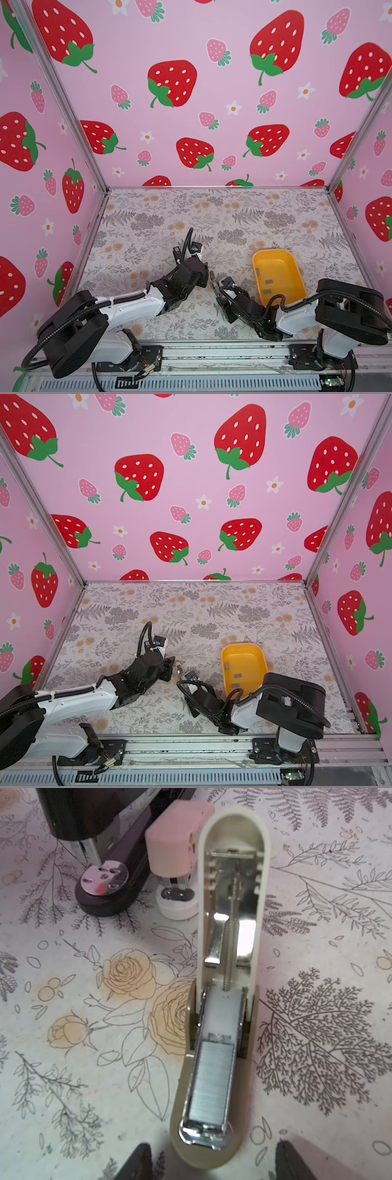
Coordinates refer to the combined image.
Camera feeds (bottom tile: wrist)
How far would the fingers have to move in a straight line to touch the black stapler near 104,835?
5.9 inches
What distance separates the small pink stapler near 173,852 from the camera?
4.9 inches
End effector frame, image vertical: up or down toward the small pink stapler near 173,852?
Up
how much to nudge the hand left or right for the small pink stapler near 173,852
Left: 0.6 inches
